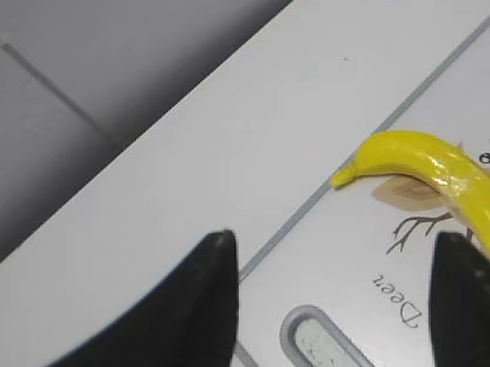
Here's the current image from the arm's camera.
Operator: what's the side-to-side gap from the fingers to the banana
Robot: right 7.1 centimeters
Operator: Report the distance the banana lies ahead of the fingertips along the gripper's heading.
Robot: ~31.2 centimeters
